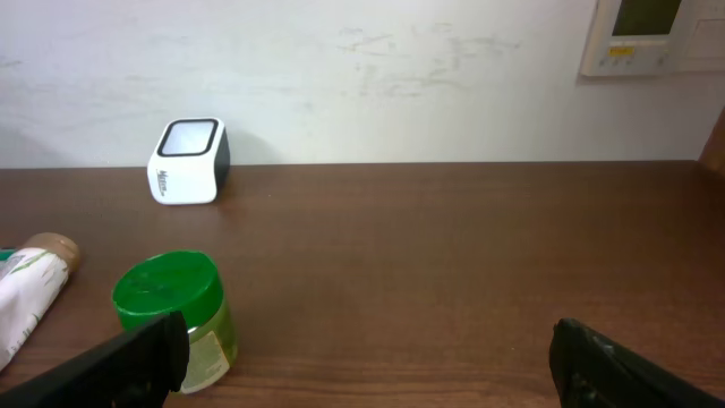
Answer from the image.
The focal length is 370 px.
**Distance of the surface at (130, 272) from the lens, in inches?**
10.0 in

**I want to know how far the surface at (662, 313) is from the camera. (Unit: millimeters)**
323 mm

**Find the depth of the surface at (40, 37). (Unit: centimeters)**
54.2 cm

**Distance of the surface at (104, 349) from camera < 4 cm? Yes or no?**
no

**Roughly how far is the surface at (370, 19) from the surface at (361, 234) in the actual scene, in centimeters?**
31.0 cm

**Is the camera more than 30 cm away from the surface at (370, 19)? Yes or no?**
yes

